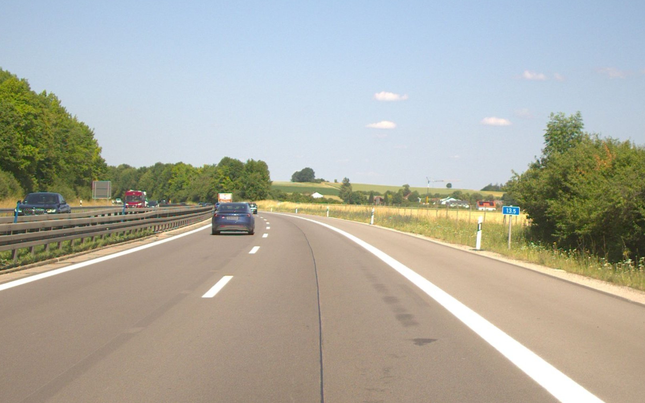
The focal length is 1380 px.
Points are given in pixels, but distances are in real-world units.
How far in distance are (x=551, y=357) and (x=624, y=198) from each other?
1877 cm

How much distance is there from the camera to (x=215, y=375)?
11808mm

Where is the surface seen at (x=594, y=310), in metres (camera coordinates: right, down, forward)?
(3.78, 1.50, 19.06)

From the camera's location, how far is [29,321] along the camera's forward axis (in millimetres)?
16869

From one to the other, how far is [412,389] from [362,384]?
0.53 metres

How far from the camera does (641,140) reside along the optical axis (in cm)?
4259

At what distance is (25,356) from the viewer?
13145mm

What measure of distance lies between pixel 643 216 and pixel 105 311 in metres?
17.3

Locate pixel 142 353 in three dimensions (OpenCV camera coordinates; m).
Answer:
(-1.76, 1.48, 13.44)

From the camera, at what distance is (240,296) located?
21382mm

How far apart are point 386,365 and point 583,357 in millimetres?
2090

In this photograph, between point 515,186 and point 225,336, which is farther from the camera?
point 515,186

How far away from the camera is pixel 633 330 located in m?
16.0

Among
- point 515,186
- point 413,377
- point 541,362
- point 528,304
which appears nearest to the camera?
point 413,377

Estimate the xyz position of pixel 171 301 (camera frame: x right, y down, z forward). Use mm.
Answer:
(-2225, 1457, 20291)

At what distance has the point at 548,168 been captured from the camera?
147 ft

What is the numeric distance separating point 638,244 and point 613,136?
9433 mm

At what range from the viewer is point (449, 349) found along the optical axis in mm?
14064

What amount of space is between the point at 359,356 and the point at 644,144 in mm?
28855

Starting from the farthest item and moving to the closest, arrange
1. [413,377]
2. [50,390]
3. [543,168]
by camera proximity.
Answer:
[543,168], [413,377], [50,390]

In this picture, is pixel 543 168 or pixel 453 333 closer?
pixel 453 333

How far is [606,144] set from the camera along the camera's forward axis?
1669 inches

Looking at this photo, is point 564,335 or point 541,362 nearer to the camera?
point 541,362
